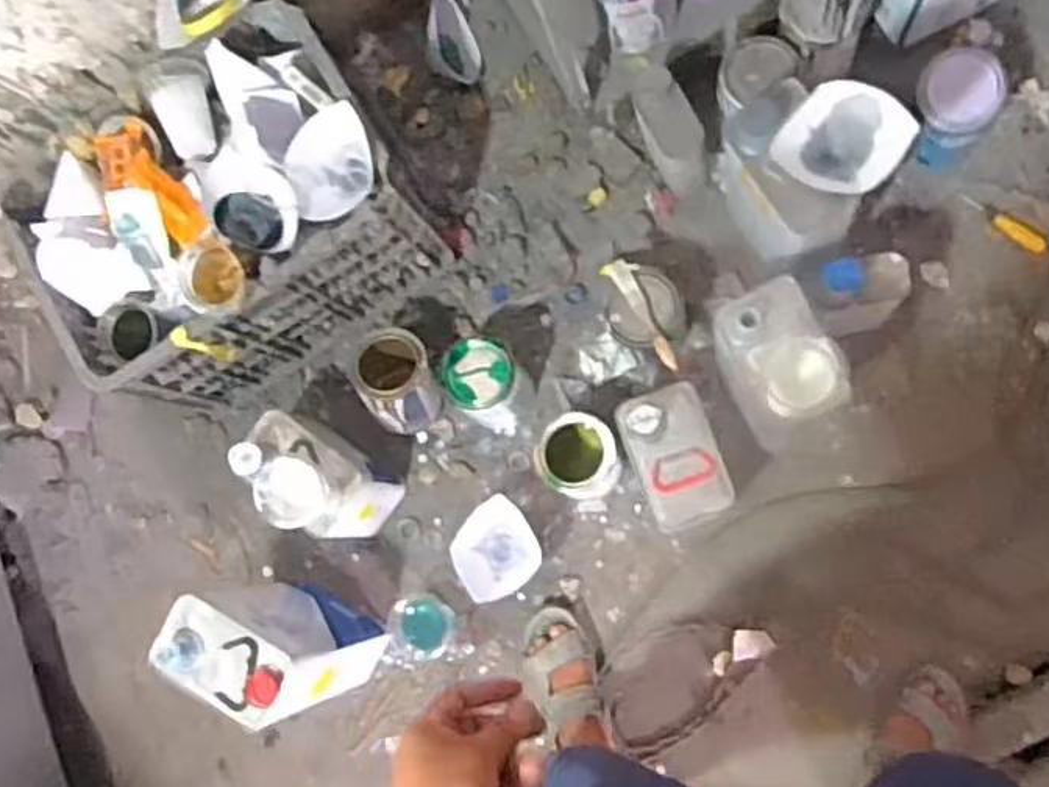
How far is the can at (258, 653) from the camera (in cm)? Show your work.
Edges: (147, 653), (386, 653)
Actual size ~ 31.7 cm
Apparent size = 386 - 147 = 239 px
Focal length ~ 880 px
Depth = focal length * actual size / apparent size = 880 * 31.7 / 239 = 116.7 cm
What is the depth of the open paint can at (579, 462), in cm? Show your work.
Edges: (578, 411), (578, 500)
Actual size ~ 12.4 cm
Apparent size = 500 - 411 = 89 px
Depth = focal length * actual size / apparent size = 880 * 12.4 / 89 = 122.6 cm
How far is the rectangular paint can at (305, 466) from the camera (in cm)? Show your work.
Edges: (246, 435), (376, 535)
Actual size ~ 22.7 cm
Apparent size = sqrt((376 - 246)**2 + (535 - 435)**2) = 164 px
Depth = focal length * actual size / apparent size = 880 * 22.7 / 164 = 121.8 cm
